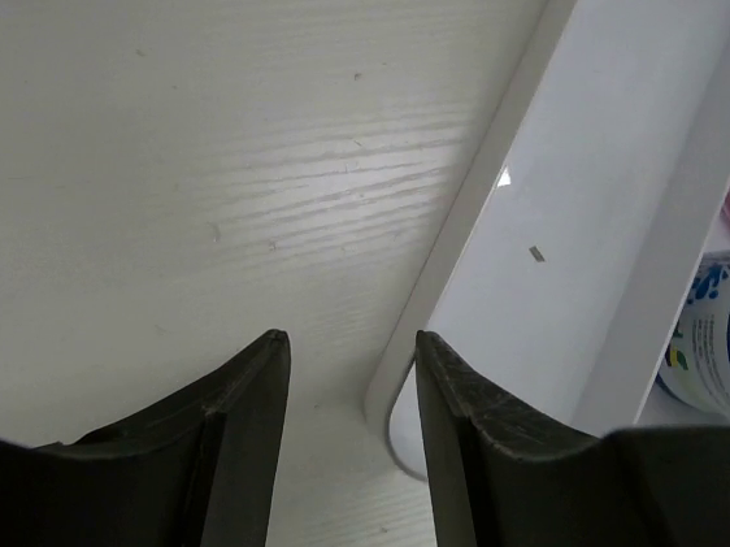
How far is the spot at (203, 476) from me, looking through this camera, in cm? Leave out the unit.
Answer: 7.3
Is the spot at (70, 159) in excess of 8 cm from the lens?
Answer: Yes
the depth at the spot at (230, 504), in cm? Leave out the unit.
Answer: 8.7
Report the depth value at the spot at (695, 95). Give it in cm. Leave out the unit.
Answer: 21.4
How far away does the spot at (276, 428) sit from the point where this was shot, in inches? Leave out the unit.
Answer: 5.0
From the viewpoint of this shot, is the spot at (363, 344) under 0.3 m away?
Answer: Yes
